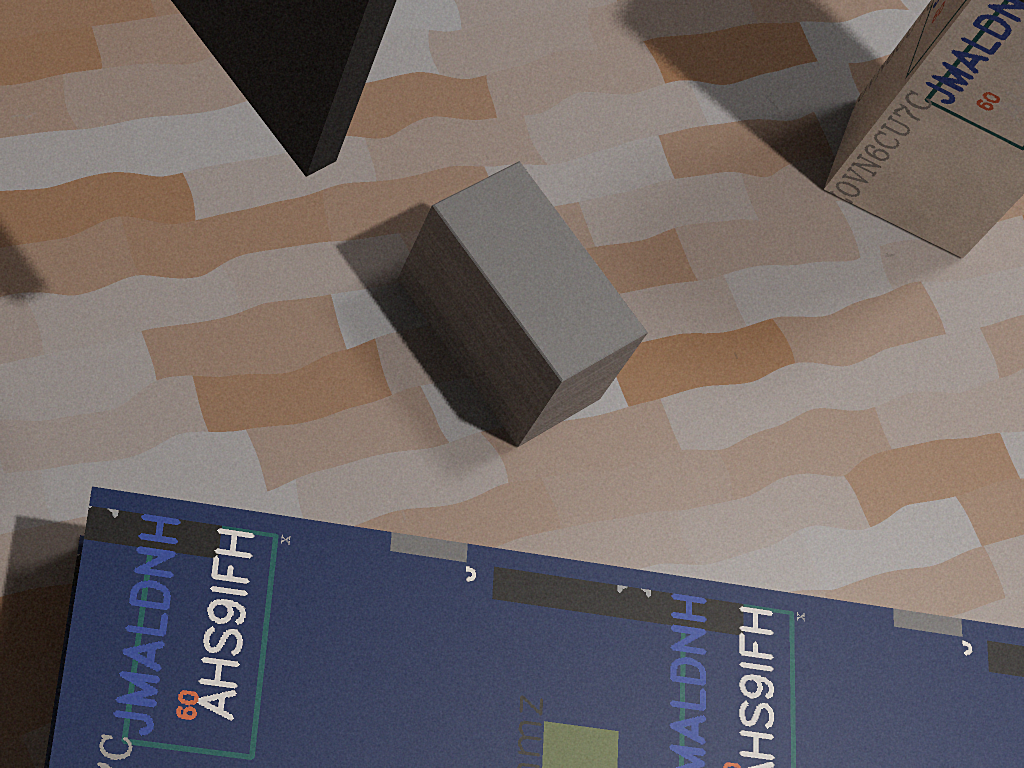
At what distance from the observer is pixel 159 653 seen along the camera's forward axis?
46.8 cm

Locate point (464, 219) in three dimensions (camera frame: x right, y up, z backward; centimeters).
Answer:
(-1.2, 4.1, -52.8)

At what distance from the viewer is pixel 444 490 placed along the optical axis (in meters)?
0.540

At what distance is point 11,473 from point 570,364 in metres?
0.139

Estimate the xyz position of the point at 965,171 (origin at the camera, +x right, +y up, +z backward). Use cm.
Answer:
(12.7, 5.9, -58.6)

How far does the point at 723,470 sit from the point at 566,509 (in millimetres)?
47

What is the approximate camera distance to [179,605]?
0.474 meters

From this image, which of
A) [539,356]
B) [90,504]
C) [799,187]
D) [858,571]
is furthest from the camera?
[799,187]

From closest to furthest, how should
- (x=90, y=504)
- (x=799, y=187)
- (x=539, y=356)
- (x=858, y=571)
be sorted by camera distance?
(x=90, y=504) → (x=539, y=356) → (x=858, y=571) → (x=799, y=187)

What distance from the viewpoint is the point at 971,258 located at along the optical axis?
61.9 centimetres

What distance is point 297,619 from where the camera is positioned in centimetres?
48.1

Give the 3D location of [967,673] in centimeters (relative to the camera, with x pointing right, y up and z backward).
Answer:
(11.3, -7.2, -52.2)

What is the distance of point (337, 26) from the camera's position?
1.310ft

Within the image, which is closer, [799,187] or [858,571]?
[858,571]

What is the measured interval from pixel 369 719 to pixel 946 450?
199 mm

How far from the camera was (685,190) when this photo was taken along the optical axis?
602 millimetres

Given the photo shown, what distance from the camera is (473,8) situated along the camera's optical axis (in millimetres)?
610

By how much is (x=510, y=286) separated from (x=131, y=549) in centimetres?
11.6

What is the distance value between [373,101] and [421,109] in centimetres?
1.4

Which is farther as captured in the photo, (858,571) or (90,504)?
(858,571)

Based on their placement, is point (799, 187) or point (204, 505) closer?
point (204, 505)

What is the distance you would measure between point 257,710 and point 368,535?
0.166 ft

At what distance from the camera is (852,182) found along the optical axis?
0.607 m
